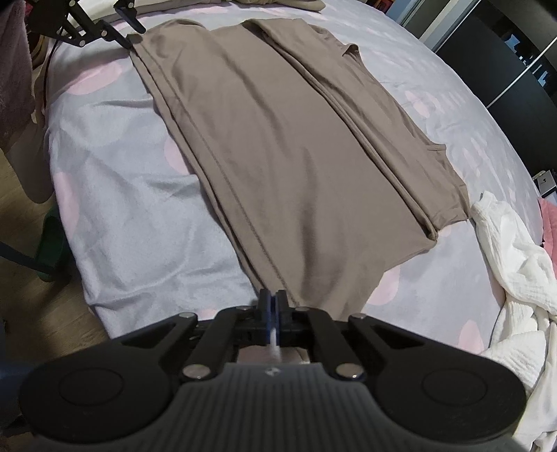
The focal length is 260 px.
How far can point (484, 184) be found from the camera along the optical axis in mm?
419

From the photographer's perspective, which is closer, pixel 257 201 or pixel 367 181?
pixel 257 201

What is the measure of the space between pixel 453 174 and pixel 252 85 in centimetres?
32.0

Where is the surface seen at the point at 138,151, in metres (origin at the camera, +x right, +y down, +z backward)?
(-0.110, -0.067, -0.184)

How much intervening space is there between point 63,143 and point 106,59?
0.442 ft

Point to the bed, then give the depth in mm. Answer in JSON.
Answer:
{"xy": [122, 209], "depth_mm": 163}

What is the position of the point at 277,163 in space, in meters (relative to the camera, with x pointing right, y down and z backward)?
(0.002, -0.060, -0.215)

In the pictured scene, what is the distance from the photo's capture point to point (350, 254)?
201 millimetres

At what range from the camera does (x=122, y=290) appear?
0.482ft

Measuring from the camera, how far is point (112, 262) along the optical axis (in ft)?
0.49

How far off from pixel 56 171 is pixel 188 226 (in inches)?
5.24

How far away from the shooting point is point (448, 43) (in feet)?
4.82

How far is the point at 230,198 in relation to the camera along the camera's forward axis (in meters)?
0.19

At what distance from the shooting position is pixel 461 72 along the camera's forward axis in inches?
60.66

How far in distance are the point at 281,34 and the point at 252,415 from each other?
1.393ft

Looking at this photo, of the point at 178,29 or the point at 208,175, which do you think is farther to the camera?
the point at 178,29

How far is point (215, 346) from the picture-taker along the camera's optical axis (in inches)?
2.71
